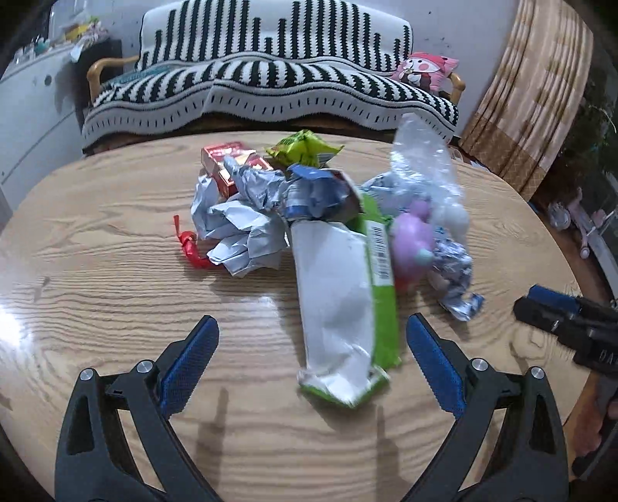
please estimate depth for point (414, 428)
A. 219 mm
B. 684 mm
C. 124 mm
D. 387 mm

C

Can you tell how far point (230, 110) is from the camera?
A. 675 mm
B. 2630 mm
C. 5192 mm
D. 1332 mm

A

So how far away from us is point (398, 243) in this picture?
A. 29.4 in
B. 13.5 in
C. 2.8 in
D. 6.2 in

D

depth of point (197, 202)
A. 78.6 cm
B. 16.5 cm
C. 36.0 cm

B

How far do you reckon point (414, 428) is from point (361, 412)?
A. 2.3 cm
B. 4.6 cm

B

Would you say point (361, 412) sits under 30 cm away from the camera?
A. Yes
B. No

A

